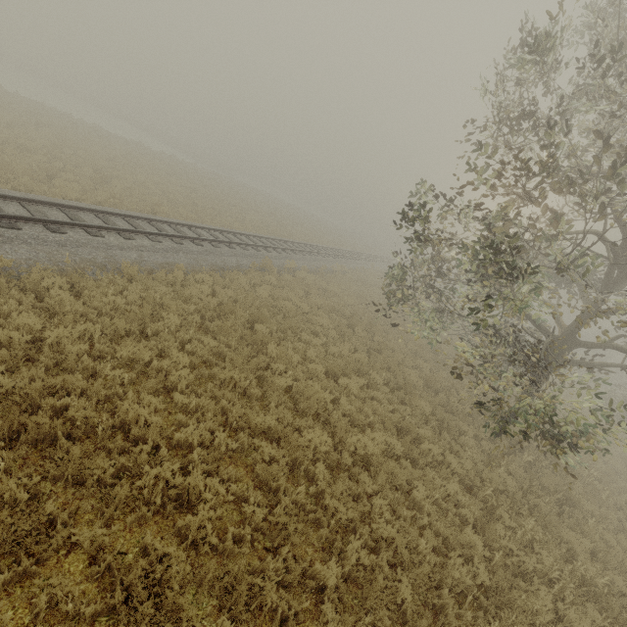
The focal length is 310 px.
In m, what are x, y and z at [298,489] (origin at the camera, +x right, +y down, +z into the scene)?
(-0.28, 3.29, 5.87)

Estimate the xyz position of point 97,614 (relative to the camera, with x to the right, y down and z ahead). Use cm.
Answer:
(-245, 342, 356)

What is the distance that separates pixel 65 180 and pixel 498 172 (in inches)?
704

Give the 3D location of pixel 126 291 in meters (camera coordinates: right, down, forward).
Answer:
(-5.53, -0.65, 9.29)

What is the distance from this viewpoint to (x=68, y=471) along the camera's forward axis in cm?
443

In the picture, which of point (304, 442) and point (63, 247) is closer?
point (304, 442)

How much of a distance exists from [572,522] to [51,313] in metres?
14.7

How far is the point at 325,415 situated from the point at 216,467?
333 cm

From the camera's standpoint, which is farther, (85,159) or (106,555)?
(85,159)

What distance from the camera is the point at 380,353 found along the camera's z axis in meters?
14.3

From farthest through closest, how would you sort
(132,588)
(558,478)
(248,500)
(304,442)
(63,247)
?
(558,478), (63,247), (304,442), (248,500), (132,588)

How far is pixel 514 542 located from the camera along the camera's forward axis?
7258 mm

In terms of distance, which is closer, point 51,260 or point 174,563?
point 174,563

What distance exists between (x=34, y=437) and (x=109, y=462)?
119 cm

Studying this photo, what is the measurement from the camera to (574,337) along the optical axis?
36.2 feet

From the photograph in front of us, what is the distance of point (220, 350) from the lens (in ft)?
28.8

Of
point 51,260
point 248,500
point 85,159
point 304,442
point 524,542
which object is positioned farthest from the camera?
point 85,159

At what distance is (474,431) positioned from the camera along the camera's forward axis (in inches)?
455

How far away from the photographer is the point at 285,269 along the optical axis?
18.1 meters

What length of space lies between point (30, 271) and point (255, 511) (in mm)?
7823

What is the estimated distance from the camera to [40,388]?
5.20 m

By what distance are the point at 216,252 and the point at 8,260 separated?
25.8ft

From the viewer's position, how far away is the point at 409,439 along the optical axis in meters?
8.48
